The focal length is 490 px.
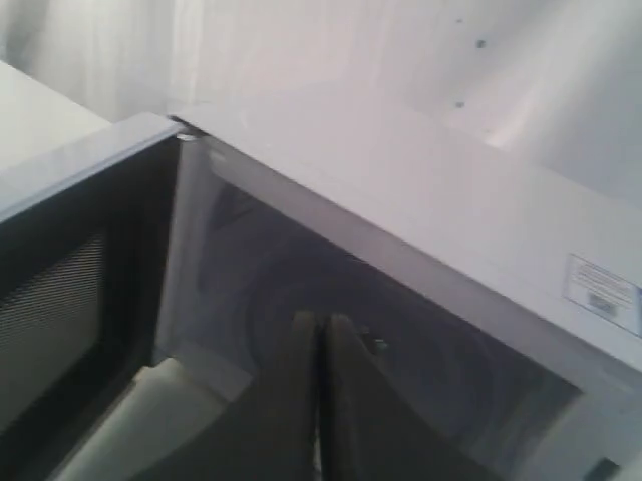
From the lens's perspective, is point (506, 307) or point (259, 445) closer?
point (259, 445)

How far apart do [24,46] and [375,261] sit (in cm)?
103.1

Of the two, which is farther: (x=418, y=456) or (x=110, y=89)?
(x=110, y=89)

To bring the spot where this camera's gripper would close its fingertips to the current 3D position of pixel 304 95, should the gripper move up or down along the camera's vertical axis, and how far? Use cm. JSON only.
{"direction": "up", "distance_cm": 14.6}

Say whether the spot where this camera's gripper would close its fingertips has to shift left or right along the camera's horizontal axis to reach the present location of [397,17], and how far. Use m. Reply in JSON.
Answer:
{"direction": "right", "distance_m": 0.096}

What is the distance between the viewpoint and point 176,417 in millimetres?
435

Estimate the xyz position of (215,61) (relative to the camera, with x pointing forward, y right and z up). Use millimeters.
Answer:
(783, -165, 248)

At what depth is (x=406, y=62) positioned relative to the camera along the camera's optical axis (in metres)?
0.621

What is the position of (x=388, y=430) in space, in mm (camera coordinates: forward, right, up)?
(71, 10, -30)

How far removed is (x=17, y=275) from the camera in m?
0.254

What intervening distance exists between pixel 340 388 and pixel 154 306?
1.199ft

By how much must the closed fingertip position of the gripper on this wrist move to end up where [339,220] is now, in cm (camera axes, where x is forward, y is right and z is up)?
(17.3, 1.2, 3.0)

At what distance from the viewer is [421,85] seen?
623mm

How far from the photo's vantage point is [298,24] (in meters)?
0.680

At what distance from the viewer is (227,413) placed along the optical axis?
0.244 feet

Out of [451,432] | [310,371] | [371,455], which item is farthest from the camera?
[451,432]

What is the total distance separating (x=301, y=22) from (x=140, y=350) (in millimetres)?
469

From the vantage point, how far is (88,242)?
0.976ft

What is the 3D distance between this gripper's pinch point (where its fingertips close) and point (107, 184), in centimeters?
20.8

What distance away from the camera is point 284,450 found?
0.064 meters

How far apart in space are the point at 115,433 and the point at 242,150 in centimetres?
26.4

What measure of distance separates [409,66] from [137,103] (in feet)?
1.764

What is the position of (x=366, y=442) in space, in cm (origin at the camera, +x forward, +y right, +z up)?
(6.7, 0.6, -3.0)

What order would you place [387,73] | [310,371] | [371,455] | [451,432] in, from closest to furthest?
1. [371,455]
2. [310,371]
3. [451,432]
4. [387,73]

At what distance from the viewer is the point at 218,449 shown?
6.4 centimetres

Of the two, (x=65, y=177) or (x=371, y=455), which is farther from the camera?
(x=65, y=177)
